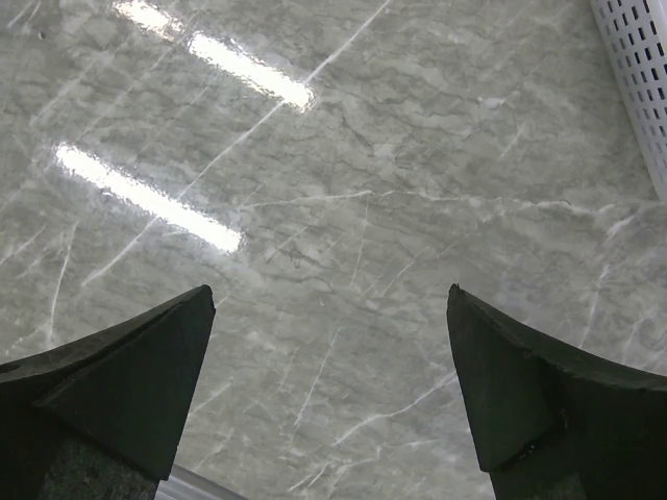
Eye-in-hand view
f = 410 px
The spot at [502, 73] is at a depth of 266 millimeters.
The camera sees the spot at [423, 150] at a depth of 277 millimeters.
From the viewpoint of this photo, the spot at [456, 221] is 284 millimeters away.
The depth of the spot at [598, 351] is 298 millimeters.
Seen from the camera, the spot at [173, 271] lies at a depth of 298 millimeters.
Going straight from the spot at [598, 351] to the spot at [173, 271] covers 317 millimeters.
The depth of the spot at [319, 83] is 272 millimeters.
